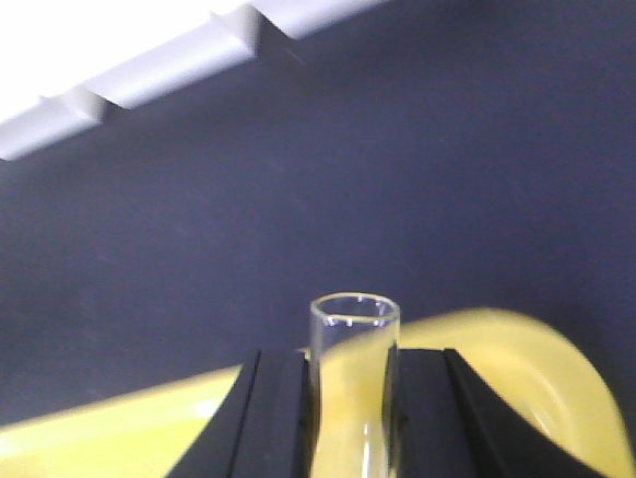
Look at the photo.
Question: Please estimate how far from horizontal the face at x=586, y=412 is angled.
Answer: approx. 41°

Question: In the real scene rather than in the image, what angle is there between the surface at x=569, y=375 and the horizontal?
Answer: approx. 19°

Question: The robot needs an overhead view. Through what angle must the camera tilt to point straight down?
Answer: approx. 43°

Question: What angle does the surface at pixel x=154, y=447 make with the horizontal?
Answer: approx. 69°

